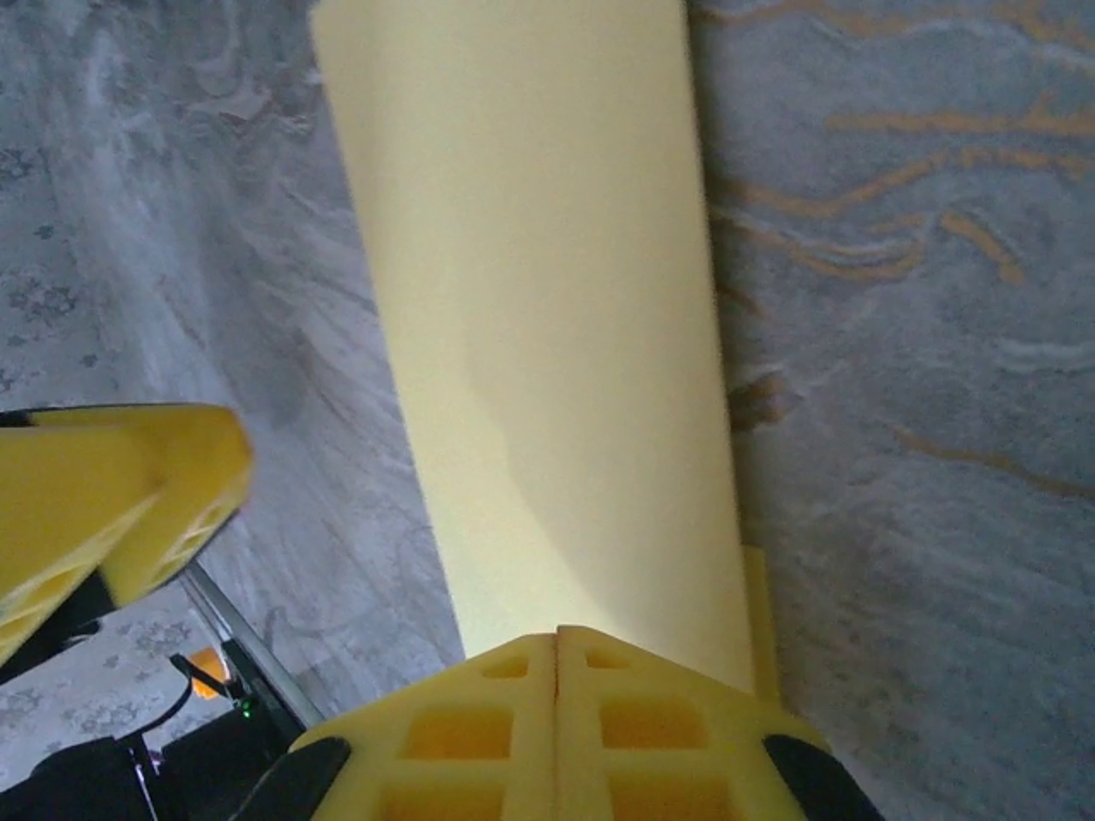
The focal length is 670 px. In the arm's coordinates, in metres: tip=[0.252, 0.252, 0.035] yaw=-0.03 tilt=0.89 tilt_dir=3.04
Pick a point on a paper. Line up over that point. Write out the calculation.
Paper: at (531, 308)
Spot straight below the gripper: (650, 607)
Offset right in the picture ≈ -0.026 m
Offset up in the picture ≈ 0.043 m
Picture right, in the arm's axes = (cos(yaw), sin(yaw)) = (cos(-0.03), sin(-0.03)) = (1.000, -0.030)
Picture up, in the arm's axes = (-sin(yaw), cos(yaw)) = (0.030, 1.000)
Move = offset right × picture right + offset up × picture up = -0.026 × (1.000, -0.030) + 0.043 × (0.030, 1.000) = (-0.025, 0.044) m
Target = tip + move = (0.252, 0.252) + (-0.025, 0.044) = (0.227, 0.296) m
Distance to move = √((-0.025)² + 0.044²) = 0.051 m
Lined up before the move (within 0.02 m)? 0.051 ≥ 0.02, so no
